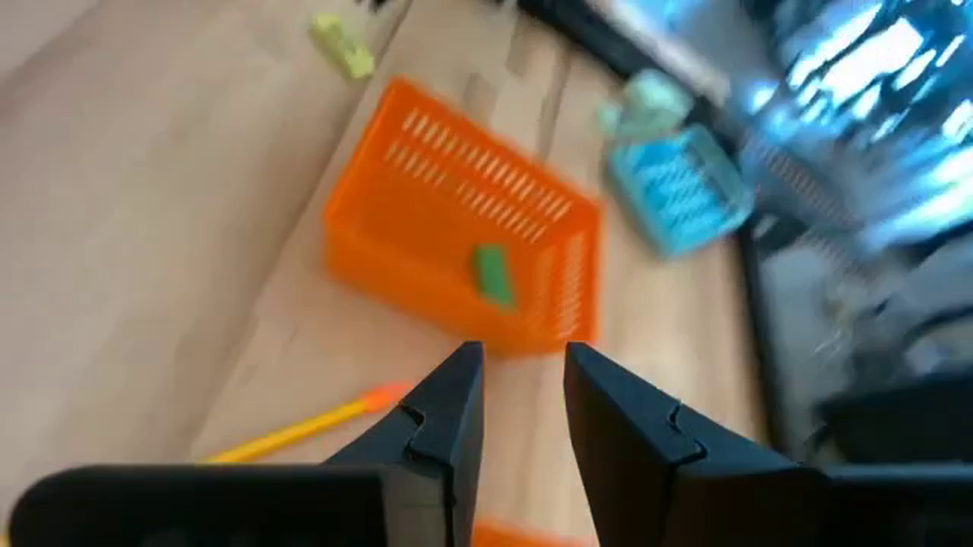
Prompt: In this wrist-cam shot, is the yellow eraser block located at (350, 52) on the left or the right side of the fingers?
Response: Left

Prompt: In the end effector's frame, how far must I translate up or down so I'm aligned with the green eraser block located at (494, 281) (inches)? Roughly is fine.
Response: 2 inches down

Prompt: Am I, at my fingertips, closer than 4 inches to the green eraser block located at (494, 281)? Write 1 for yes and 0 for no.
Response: 0

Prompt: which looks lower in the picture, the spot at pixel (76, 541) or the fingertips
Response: The spot at pixel (76, 541)

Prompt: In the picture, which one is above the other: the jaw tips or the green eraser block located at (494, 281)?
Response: The green eraser block located at (494, 281)

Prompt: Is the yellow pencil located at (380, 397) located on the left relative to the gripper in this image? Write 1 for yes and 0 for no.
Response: 1

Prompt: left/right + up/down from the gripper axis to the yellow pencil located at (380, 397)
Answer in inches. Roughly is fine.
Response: 2 inches left and 3 inches down

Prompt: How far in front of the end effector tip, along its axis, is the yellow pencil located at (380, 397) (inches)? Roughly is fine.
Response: 4 inches

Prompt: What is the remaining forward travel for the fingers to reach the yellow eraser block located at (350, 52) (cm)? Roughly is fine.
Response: 28 centimeters

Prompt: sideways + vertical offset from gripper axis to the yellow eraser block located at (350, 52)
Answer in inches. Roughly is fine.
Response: 4 inches left and 3 inches up

